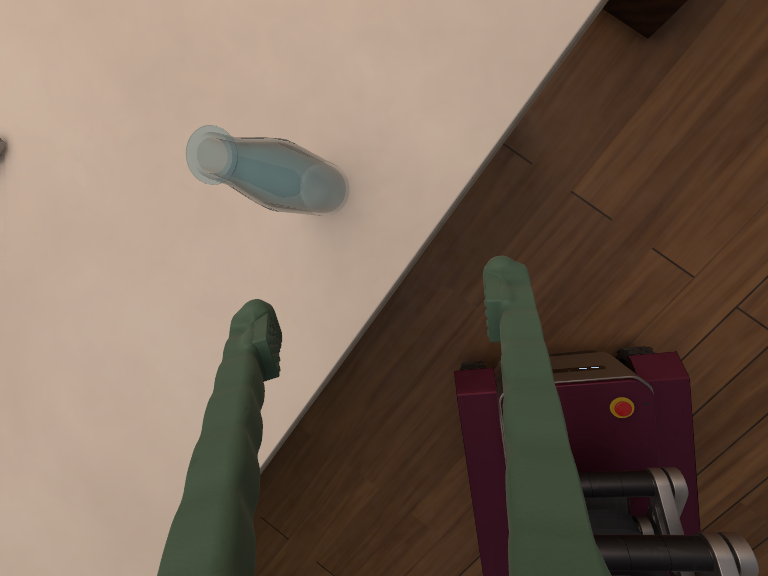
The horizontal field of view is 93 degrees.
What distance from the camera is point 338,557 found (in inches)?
51.67

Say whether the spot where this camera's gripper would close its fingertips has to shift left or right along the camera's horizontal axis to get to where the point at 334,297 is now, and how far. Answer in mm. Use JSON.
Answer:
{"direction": "left", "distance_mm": 45}

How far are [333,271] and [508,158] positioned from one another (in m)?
0.83

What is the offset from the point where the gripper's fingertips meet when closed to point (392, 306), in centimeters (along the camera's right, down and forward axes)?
(2.8, 5.1, 95.3)

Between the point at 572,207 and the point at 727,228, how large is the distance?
376 millimetres

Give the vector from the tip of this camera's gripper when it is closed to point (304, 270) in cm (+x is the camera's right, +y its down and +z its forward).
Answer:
(-7.4, -2.3, 17.7)

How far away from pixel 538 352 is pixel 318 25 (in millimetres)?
338

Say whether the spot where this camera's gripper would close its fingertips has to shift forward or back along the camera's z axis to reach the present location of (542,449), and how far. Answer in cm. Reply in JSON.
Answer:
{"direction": "back", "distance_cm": 10.4}

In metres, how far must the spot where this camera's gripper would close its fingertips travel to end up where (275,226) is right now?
0.21

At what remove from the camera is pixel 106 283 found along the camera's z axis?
0.40m

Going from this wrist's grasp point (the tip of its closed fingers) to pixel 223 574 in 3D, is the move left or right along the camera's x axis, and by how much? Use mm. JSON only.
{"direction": "left", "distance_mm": 24}

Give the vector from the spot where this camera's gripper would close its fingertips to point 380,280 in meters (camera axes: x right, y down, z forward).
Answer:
(-0.001, -0.013, 0.164)

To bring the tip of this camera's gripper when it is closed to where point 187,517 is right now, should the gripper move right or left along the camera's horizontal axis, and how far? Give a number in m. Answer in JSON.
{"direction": "left", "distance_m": 0.035}

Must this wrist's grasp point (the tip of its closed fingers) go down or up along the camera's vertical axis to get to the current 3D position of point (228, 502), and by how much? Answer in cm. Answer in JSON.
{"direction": "down", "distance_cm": 3.6}

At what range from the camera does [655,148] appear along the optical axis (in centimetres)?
93.1

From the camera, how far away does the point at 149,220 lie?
373mm

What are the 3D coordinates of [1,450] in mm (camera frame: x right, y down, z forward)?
(-489, 208, 465)

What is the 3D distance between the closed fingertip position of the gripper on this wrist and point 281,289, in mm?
209

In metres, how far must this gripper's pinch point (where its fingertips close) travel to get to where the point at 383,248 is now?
0.17

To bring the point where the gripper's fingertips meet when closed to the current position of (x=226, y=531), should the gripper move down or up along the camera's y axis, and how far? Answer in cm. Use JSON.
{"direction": "down", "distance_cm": 3.8}
